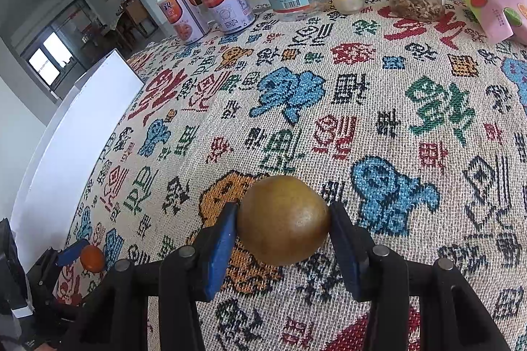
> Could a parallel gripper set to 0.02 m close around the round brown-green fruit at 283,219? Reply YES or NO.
NO
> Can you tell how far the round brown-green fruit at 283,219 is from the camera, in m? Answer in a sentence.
The round brown-green fruit at 283,219 sits about 0.094 m away.
